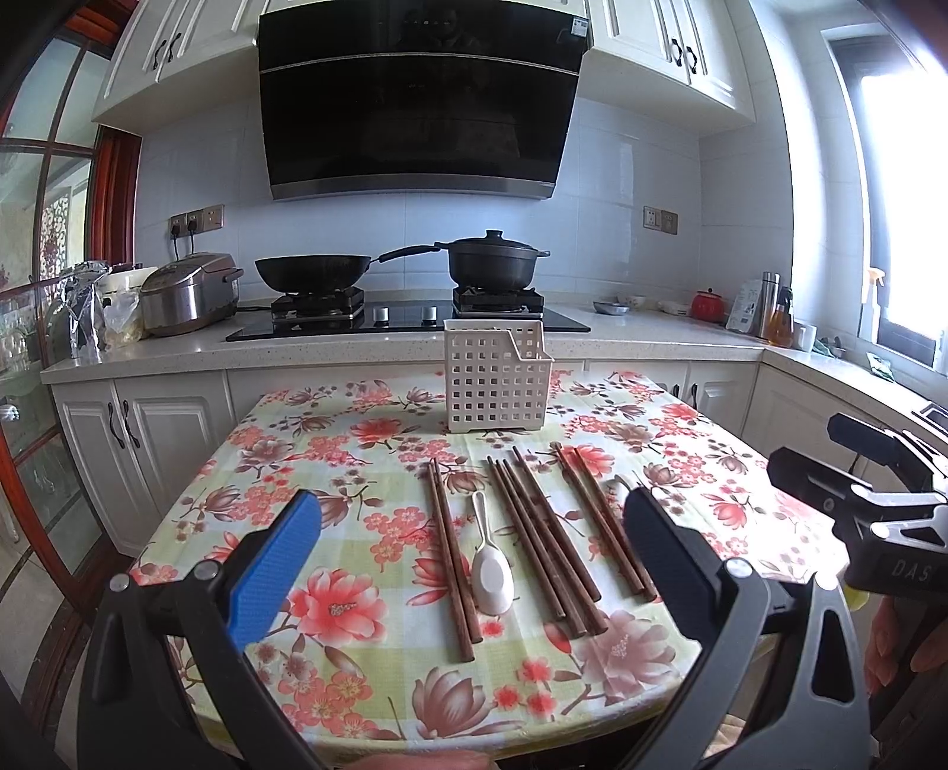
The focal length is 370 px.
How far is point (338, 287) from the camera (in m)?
0.820
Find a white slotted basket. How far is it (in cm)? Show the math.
Location: (495, 382)
Opposite edges: (445, 376), (549, 375)
Size in the image = sqrt((549 - 445)**2 + (376 - 375)**2) = 104 px
True size ~ 14.5 cm
Depth = focal length * true size / size in the image = 370 * 14.5 / 104 = 51.6 cm
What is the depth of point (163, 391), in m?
0.608
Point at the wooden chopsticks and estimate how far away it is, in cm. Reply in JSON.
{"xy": [539, 546], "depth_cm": 30.2}
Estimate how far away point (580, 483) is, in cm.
39.2
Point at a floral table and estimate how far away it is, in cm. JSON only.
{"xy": [308, 449], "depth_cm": 45.7}
